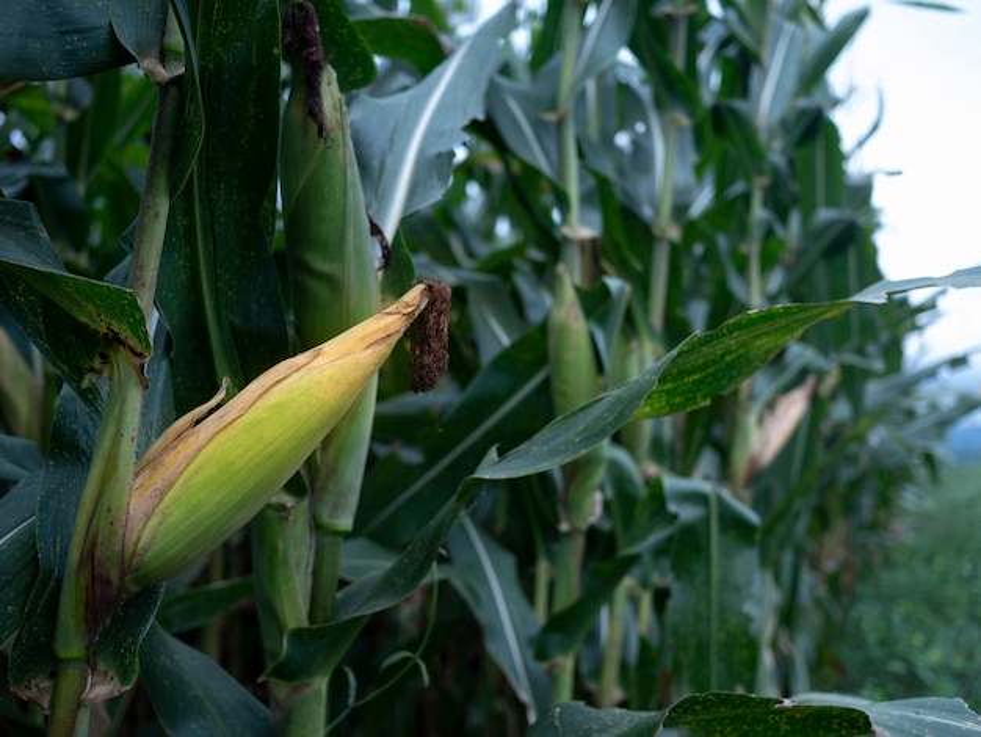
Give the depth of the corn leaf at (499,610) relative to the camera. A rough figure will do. ~1116 millimeters.
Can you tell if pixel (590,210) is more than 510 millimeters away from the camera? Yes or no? Yes.
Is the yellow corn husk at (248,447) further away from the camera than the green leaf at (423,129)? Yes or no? No.
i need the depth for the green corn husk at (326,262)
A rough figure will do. ~797 millimeters.
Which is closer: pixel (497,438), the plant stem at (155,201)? The plant stem at (155,201).
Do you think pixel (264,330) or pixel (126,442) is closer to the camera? Pixel (126,442).
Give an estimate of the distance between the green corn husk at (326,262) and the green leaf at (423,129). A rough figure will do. ~205 millimeters.
